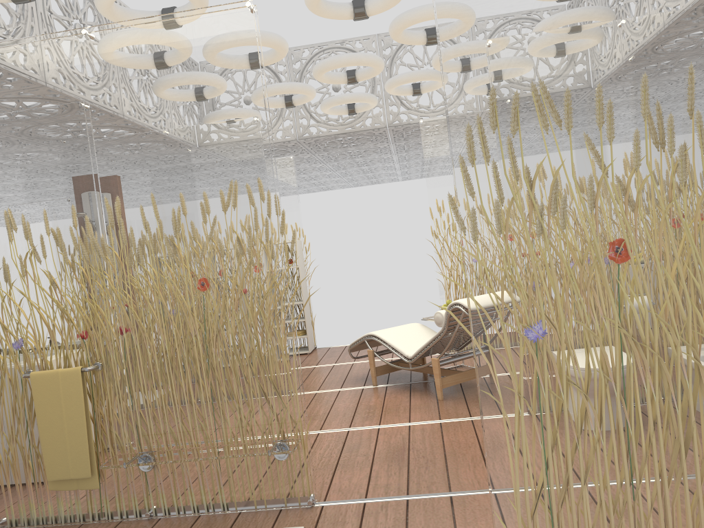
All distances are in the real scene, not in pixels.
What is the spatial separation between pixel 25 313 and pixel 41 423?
591mm

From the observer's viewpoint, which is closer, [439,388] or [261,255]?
[261,255]

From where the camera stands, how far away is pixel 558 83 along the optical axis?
173 centimetres

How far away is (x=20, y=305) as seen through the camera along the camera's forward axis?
3.26m

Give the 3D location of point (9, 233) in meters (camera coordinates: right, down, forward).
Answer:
(-1.83, -0.16, 3.25)

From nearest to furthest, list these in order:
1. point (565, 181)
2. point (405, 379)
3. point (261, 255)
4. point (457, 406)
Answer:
point (565, 181) → point (261, 255) → point (457, 406) → point (405, 379)

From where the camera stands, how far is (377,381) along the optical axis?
583 centimetres

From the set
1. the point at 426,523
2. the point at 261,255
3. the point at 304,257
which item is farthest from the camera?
the point at 304,257

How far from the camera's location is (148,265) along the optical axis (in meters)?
3.18

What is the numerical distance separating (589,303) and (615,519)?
0.63m

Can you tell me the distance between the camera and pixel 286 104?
6.98 meters

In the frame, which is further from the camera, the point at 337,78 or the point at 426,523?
the point at 337,78

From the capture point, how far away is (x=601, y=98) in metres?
1.72

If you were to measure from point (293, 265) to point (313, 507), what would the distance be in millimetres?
5207

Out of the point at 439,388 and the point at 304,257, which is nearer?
the point at 439,388

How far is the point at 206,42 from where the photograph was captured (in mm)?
3098

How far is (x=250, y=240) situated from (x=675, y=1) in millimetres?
2100

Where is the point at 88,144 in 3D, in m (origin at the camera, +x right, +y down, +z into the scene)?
(-1.38, -0.63, 3.18)

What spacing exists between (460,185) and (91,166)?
7.26 feet

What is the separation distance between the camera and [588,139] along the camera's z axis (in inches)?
68.0

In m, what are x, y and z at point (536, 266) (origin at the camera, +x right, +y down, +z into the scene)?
(0.53, 0.01, 1.76)

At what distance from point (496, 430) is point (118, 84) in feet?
8.38

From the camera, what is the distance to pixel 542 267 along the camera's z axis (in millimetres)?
1755
